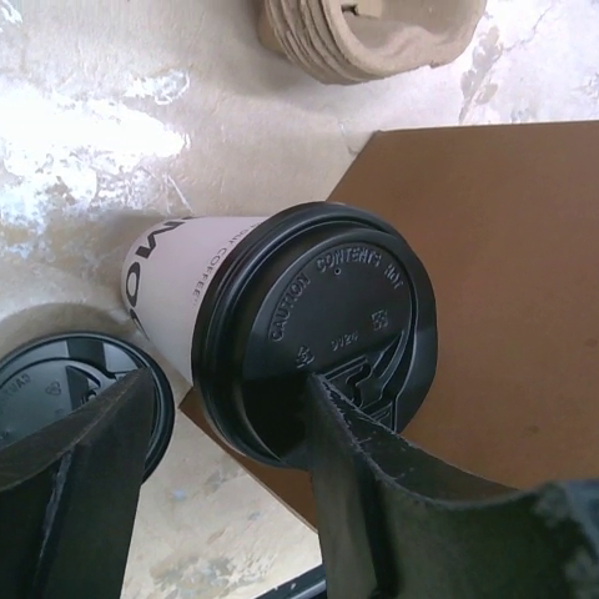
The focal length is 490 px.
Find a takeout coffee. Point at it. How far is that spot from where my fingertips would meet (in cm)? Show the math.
Where the fingertips would meet: pixel (226, 384), depth: about 14.8 cm
Takeout coffee: pixel (311, 327), depth: about 14.2 cm
Forward = object depth - fingertip depth = 14.2 - 14.8 = -0.6 cm
Right of the fingertips: about 2.5 cm
Down from the fingertips: about -1.7 cm
Total distance = sqrt(forward^2 + right^2 + down^2) = sqrt((-0.6)^2 + 2.5^2 + (-1.7)^2) = 3.1 cm
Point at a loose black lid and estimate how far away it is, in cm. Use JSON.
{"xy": [53, 404], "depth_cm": 21.8}
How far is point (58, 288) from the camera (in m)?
0.216
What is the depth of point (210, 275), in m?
0.148
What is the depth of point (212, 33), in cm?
22.9
